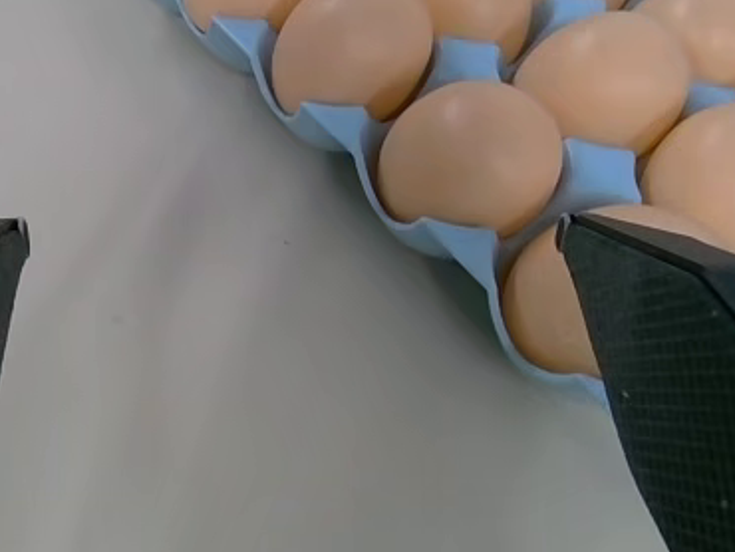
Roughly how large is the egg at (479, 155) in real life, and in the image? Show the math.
Actual span: about 4.3 cm
Endpoints: (384, 142), (561, 167)
Span in the image = sqrt((561 - 384)^2 + (167 - 142)^2) = 179 px
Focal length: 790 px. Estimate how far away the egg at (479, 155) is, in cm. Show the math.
Depth = focal length * actual span / span in the image = 790 * 4.3 / 179 = 19.0 cm
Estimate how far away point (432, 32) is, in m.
0.230
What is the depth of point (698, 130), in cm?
19.2
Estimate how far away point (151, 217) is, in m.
0.227
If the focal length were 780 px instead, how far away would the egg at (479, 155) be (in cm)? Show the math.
Depth = focal length * actual span / span in the image = 780 * 4.3 / 179 = 18.7 cm
